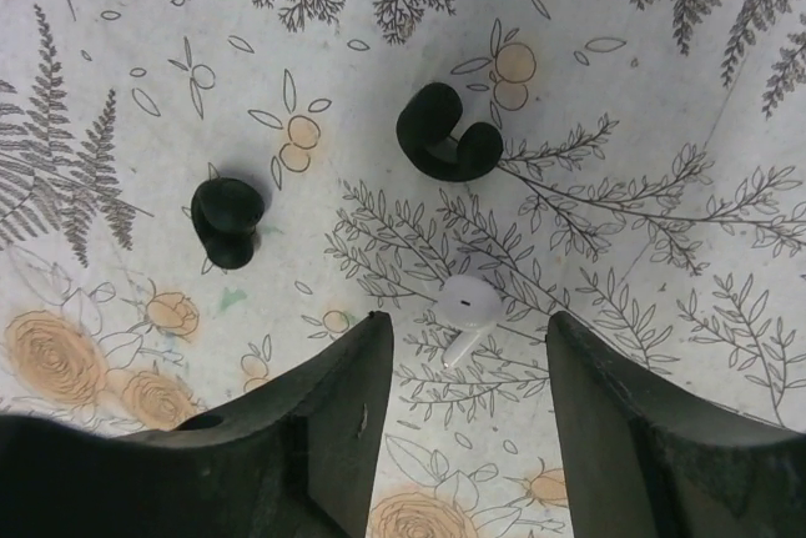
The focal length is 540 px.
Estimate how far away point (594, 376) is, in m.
0.10
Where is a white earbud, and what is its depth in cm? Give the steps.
Position in the image: (468, 307)
Edge pixels: (439, 293), (480, 340)
Apparent size = sqrt((480 - 439)**2 + (340 - 293)**2) = 62 px
Actual size ~ 1.9 cm
Depth = focal length * actual size / apparent size = 540 * 1.9 / 62 = 16.5 cm
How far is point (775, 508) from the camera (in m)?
0.04
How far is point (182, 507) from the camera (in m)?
0.05
